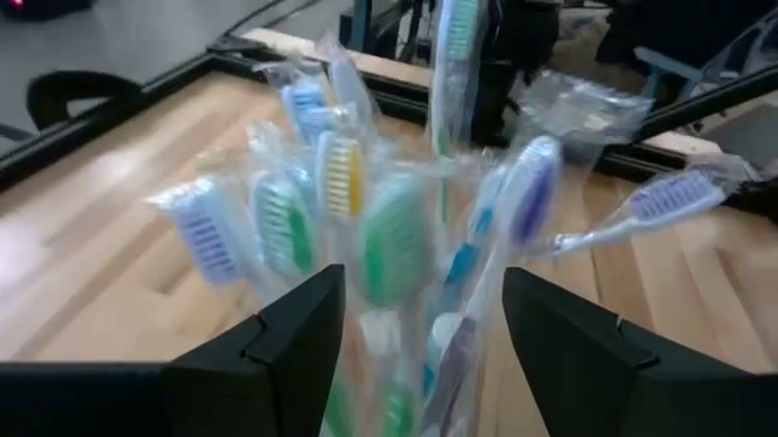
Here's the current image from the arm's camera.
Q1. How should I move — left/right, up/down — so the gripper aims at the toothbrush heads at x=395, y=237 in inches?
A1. 0.3 in left, 0.2 in up

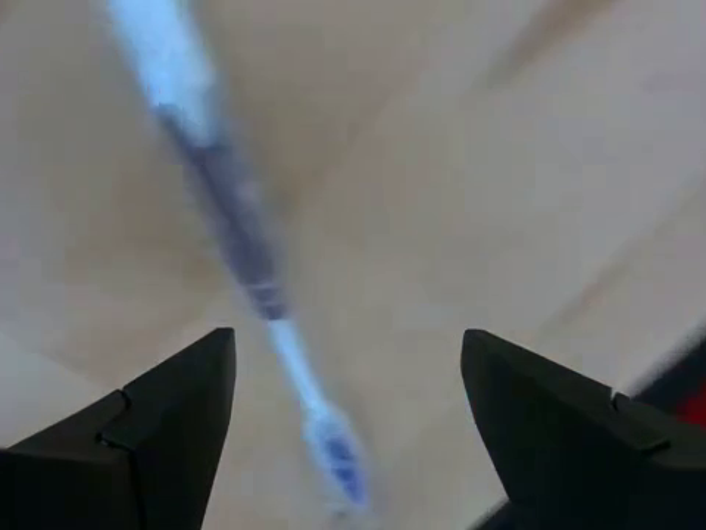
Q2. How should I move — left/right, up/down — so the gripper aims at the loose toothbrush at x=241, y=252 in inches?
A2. 1.1 in left, 0.5 in up

